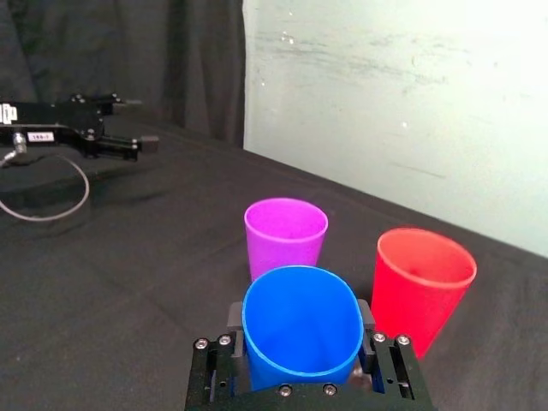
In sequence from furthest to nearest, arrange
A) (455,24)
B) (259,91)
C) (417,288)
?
(259,91)
(455,24)
(417,288)

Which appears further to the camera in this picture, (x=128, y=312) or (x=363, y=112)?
(x=363, y=112)

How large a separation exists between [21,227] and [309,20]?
0.707 metres

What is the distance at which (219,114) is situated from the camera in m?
0.933

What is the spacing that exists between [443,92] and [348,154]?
24.8cm

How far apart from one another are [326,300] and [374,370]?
0.041m

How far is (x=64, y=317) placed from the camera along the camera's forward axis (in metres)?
0.261

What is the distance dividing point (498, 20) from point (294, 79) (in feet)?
1.424

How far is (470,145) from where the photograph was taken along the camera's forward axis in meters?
0.649

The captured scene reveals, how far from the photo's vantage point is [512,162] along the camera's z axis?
0.615 metres

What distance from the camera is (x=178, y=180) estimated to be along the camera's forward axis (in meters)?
0.498

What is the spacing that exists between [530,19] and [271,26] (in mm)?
538

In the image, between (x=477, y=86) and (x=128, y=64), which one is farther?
(x=128, y=64)

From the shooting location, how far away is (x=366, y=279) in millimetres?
329

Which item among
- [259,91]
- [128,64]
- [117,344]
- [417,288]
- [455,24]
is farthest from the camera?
[259,91]

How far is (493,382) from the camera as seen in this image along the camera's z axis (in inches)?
9.38

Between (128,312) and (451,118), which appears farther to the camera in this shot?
(451,118)

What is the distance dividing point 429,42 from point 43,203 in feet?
2.276

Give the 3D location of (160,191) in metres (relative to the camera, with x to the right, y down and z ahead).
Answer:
(-0.161, -0.027, 0.463)

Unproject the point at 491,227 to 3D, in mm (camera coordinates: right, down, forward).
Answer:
(431, 33, 675)

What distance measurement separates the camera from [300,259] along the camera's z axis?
24.2 cm

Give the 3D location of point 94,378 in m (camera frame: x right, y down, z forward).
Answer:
(-0.120, 0.110, 0.219)

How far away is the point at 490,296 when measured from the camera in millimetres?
318
